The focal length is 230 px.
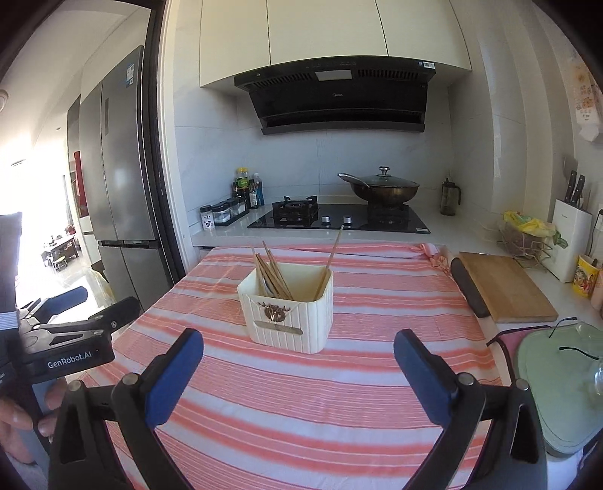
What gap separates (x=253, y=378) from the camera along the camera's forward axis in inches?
14.43

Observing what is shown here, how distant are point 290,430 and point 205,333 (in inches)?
11.50

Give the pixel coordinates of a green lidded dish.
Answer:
[557, 380]

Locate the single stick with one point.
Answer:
(329,260)

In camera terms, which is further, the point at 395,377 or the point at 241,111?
the point at 241,111

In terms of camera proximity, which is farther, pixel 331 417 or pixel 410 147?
pixel 410 147

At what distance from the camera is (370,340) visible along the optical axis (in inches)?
16.65

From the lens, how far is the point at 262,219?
1065mm

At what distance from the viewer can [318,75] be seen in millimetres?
786

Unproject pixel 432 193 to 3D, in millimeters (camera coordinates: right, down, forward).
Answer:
(764, -379, 1112)

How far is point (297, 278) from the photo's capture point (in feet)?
1.584

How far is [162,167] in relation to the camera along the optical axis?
0.766m

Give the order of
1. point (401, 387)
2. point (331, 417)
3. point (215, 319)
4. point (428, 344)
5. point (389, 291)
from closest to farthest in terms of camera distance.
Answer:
point (331, 417) < point (401, 387) < point (428, 344) < point (215, 319) < point (389, 291)

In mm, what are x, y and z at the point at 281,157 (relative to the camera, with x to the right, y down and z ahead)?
(-97, -607, 1268)

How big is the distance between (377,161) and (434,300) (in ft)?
3.003

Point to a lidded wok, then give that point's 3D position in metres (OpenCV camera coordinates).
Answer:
[380,186], at (0.319, -0.287, 0.824)

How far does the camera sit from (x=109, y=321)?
115 millimetres

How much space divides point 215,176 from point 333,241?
2.395 feet

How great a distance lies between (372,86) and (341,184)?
58.9 centimetres

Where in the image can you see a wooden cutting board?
(501, 287)

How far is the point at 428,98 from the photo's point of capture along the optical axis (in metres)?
0.886
